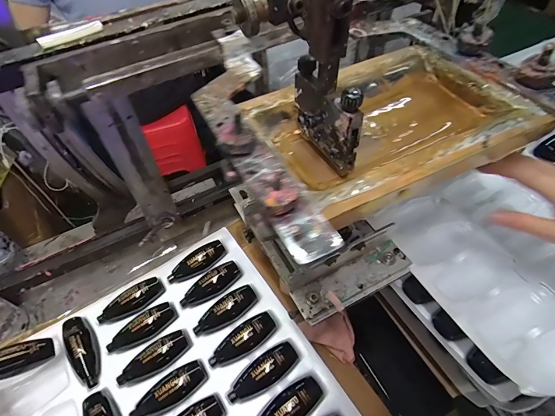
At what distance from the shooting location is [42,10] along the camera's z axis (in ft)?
2.998

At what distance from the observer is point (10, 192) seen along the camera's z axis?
1.145 m

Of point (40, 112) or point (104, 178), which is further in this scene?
point (104, 178)

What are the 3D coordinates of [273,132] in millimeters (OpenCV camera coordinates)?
(-5, -74, 324)

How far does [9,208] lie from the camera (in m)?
1.110

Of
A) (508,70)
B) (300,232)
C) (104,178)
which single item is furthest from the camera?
(104,178)

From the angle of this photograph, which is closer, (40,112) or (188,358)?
(40,112)

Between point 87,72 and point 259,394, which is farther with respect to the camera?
point 259,394

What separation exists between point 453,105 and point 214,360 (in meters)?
0.423

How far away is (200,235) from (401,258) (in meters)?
0.372

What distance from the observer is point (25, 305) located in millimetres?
535

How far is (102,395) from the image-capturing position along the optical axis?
423 millimetres

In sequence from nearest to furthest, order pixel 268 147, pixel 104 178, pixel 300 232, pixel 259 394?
pixel 300 232, pixel 268 147, pixel 259 394, pixel 104 178

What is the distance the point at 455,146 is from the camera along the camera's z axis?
10.97 inches

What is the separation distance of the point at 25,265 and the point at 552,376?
71.2cm

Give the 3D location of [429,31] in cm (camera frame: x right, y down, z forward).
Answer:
(17.6, -20.6, 39.6)

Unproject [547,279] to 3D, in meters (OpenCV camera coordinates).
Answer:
(0.316, 0.084, 0.409)

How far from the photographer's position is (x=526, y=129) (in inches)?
11.50

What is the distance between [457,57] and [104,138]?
16.26 inches

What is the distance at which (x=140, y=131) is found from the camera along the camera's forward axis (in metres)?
0.419

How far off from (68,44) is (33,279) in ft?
1.254

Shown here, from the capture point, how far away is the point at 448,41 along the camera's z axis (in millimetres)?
367

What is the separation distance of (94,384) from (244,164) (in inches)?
15.59
